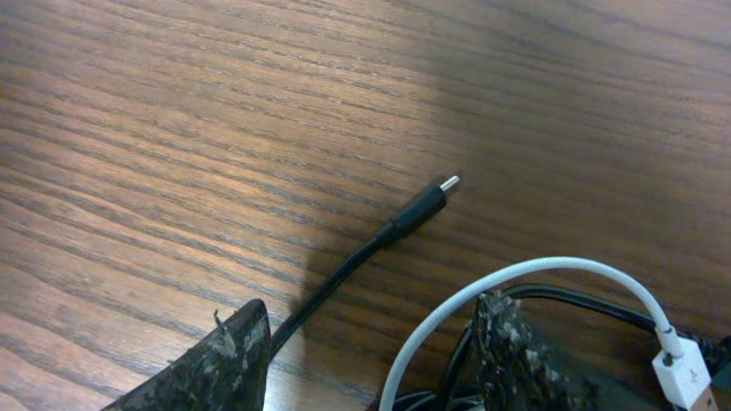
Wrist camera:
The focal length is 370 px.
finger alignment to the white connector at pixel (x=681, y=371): right by 9.5 cm / down by 1.9 cm
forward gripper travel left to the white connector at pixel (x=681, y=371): 0.7 cm
